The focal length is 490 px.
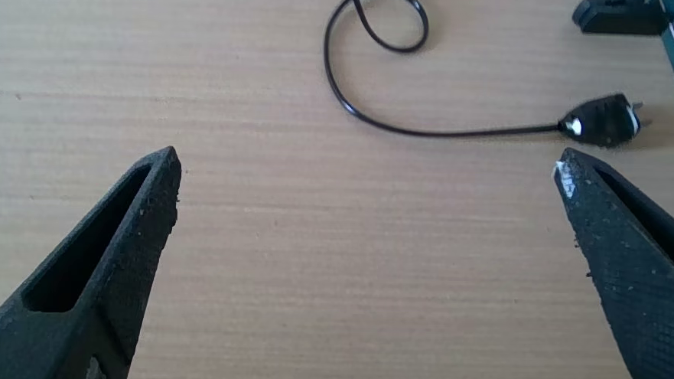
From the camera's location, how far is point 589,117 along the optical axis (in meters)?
0.291

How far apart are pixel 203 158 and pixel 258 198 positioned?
41 mm

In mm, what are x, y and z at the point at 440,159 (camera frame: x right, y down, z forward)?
(60, -18, 290)

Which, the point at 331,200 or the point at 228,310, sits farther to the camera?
the point at 331,200

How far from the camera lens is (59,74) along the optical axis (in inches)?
11.88

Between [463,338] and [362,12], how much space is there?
207mm

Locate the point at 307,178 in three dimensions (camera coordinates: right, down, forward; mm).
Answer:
(-17, -6, 280)

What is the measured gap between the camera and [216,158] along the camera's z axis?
283mm

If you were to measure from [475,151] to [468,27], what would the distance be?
97 mm

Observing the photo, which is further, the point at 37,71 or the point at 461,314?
the point at 37,71

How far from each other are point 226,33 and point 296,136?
0.092 m

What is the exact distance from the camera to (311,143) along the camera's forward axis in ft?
0.950

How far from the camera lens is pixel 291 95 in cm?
30.3

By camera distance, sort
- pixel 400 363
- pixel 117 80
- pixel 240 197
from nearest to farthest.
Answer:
pixel 400 363, pixel 240 197, pixel 117 80

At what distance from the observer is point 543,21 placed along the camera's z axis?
0.341 metres

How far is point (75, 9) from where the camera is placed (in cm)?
32.5

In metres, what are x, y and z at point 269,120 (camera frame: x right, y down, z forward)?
(-0.041, -0.041, 0.295)

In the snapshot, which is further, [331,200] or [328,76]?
[328,76]

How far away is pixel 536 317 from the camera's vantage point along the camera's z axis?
0.835 ft

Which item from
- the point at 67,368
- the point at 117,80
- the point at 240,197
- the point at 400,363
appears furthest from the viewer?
the point at 117,80

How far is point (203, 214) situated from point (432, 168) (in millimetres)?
132

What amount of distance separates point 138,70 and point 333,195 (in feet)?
0.485

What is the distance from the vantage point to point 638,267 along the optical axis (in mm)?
90
